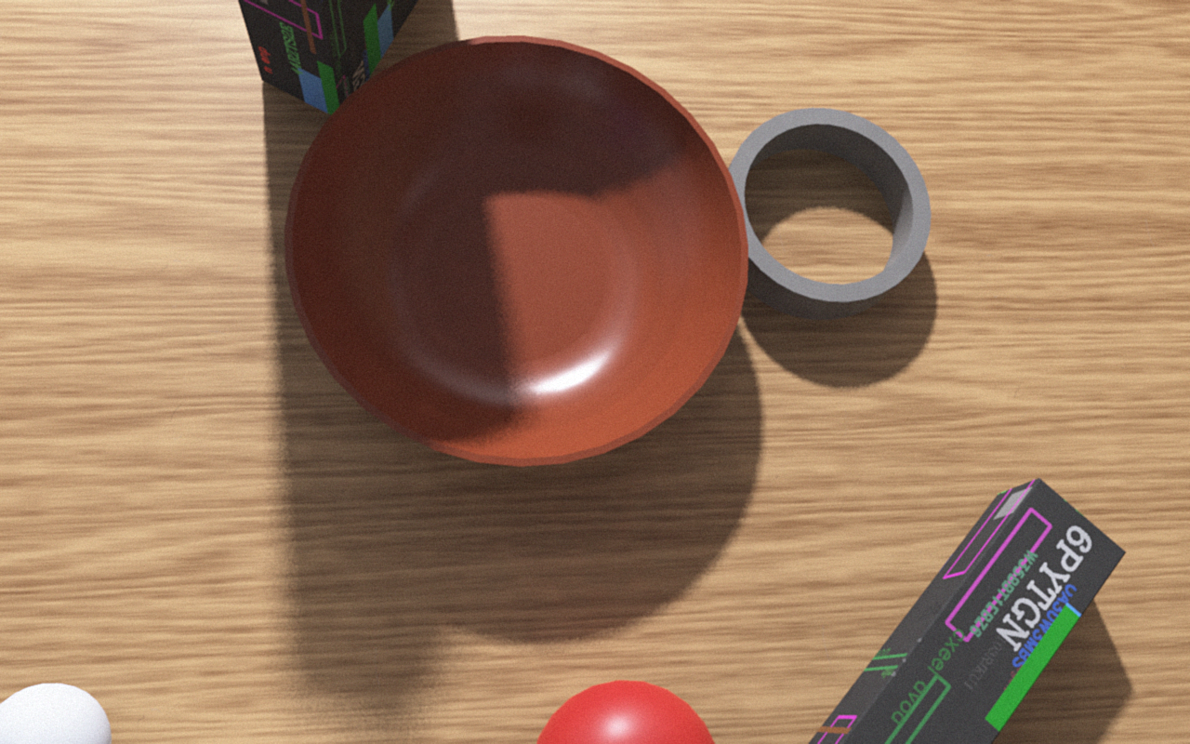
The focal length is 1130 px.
The range from the camera to the bowl at 516,250 is 489 millimetres.
Measured point to point, the spot at 823,288 and the bowl at 516,250 are 132 millimetres apart.
The vector from the spot at 515,166 to the spot at 628,185 has a length of 51 millimetres.
Measured point to point, the spot at 966,540 and the spot at 741,301 are 141 millimetres apart.
Along the camera's viewing axis, the spot at 966,540 is 475 millimetres out.
Between the spot at 800,261 and the spot at 674,287, the distance is 67 millimetres.
